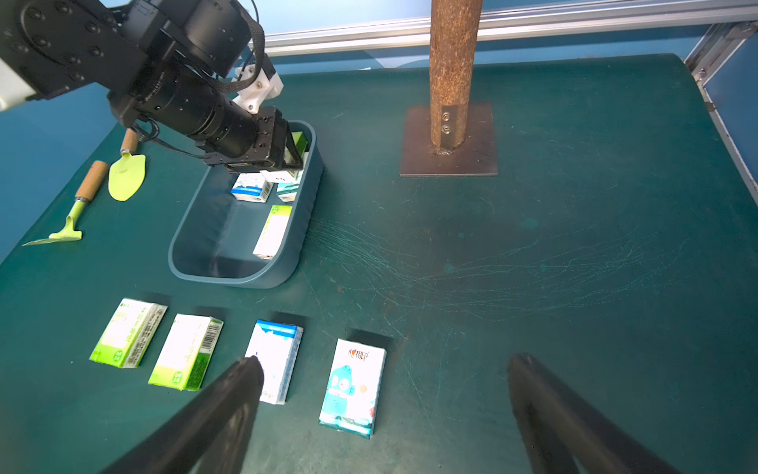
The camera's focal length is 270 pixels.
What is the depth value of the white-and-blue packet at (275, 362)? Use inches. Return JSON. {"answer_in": 11.8}
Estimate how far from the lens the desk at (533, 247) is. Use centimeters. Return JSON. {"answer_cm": 33.5}
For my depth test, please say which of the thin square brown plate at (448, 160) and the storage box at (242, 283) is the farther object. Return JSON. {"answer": "thin square brown plate"}
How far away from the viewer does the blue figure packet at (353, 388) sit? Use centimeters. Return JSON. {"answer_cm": 27.4}
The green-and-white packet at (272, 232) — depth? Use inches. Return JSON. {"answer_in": 14.8}
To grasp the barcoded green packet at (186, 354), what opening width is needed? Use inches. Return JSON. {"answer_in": 2.3}
